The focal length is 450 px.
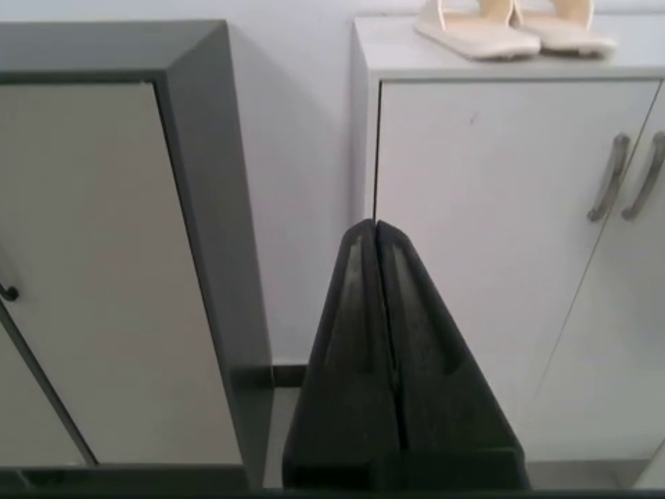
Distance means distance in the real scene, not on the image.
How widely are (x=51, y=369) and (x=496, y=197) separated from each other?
26.70 inches

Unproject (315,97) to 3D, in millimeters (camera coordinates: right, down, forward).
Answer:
(-29, -258, 769)

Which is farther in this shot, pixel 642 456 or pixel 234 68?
pixel 642 456

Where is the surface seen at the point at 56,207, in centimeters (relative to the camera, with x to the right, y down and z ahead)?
(-30.9, -4.7, 50.6)

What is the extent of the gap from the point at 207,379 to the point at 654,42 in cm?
75.6

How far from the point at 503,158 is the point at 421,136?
0.10 meters

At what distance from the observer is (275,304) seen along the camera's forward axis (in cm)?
104.4

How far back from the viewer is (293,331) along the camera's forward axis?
3.630 feet

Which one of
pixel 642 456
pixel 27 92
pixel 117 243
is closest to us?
pixel 27 92

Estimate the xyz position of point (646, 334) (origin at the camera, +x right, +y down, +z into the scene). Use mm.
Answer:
(479, 130, 674)

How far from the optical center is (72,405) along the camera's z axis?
73.8 cm

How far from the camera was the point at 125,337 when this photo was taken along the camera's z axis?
2.092ft

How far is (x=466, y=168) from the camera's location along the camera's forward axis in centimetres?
49.5

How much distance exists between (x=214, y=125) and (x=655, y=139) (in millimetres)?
523

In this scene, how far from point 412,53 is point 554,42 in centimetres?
14.4

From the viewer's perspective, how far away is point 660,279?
23.86 inches

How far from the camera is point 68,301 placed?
59.4 centimetres

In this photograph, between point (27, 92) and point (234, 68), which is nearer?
point (27, 92)

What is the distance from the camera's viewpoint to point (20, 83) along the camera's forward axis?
42.9 centimetres

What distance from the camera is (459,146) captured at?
479mm

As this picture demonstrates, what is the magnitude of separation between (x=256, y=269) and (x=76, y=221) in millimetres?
451

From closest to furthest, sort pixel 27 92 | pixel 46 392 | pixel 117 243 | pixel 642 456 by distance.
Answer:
pixel 27 92, pixel 117 243, pixel 46 392, pixel 642 456

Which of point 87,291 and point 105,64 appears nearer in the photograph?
point 105,64
